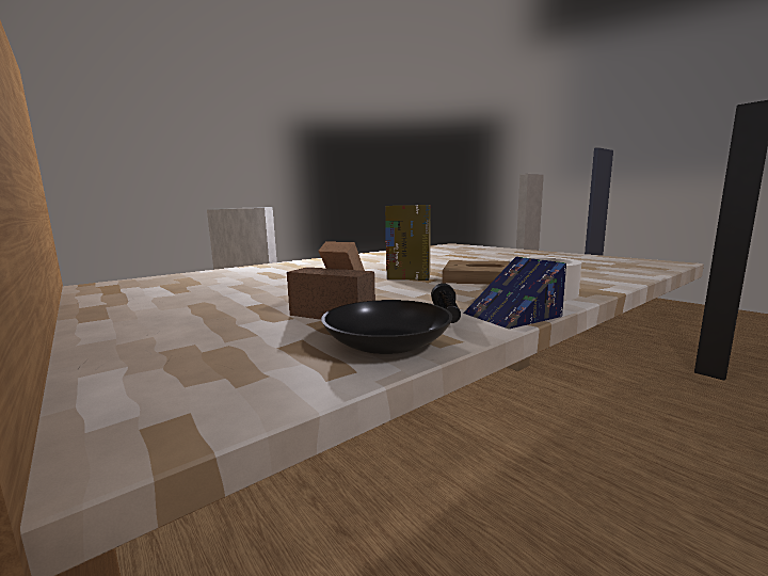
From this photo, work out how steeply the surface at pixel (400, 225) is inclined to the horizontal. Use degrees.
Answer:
90
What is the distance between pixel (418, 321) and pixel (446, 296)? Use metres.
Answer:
0.070
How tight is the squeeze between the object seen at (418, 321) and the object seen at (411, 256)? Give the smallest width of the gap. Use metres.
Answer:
0.263
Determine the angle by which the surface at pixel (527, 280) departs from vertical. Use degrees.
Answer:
54
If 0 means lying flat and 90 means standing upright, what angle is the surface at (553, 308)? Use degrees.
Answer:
90
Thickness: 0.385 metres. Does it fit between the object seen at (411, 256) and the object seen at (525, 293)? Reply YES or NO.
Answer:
NO
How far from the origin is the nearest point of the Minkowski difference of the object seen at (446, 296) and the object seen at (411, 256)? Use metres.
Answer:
0.177
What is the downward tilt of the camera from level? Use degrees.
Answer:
12
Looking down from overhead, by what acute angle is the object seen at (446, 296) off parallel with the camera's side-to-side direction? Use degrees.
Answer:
87
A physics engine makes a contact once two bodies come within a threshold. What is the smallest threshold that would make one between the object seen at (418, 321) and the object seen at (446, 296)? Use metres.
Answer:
0.014
